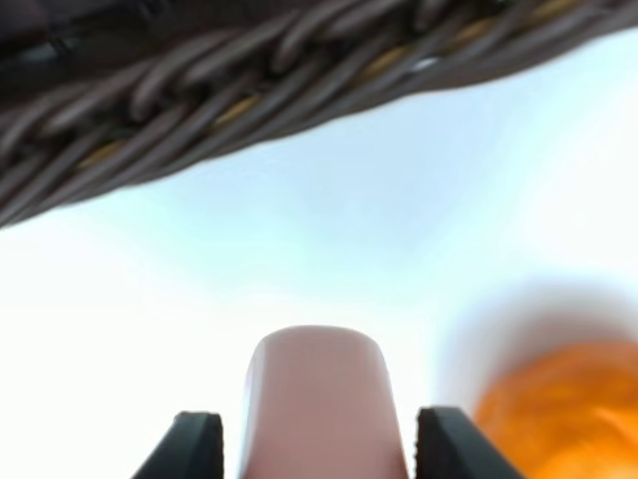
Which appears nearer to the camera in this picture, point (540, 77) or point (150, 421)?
point (540, 77)

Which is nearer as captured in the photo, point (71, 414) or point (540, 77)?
point (540, 77)

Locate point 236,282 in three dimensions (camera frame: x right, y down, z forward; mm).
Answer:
(-25, 13, 235)

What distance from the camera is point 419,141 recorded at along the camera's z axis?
0.718ft

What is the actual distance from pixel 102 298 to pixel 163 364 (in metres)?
0.028

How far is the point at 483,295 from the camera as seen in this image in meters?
0.231

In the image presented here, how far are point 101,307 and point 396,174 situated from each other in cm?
9.9

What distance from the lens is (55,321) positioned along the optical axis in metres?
0.243

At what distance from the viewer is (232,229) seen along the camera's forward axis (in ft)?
0.754

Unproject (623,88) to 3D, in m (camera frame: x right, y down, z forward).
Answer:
(0.080, -0.040, 0.212)

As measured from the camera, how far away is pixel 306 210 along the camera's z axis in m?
0.227

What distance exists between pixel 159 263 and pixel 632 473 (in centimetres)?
13.7

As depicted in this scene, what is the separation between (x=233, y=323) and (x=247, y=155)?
0.052m

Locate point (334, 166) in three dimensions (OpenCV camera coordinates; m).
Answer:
(0.004, -0.021, 0.222)

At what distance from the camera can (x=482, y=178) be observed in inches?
8.69

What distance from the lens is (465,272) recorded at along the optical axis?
0.230 metres

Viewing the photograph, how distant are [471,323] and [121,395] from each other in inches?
4.39

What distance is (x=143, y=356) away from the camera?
0.801 ft

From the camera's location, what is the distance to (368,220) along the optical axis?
22.7 centimetres

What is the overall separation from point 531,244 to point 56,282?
141 millimetres
